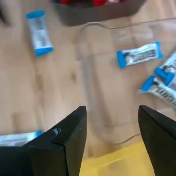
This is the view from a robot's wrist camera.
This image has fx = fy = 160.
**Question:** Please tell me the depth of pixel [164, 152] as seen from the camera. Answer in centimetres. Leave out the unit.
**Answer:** 7.3

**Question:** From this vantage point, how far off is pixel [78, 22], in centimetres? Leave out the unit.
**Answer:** 32.2

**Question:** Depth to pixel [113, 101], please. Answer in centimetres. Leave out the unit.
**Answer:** 31.1

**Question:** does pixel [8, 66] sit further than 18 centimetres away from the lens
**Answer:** Yes

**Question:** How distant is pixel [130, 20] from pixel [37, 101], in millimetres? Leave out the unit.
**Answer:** 256

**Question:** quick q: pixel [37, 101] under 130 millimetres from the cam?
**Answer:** No

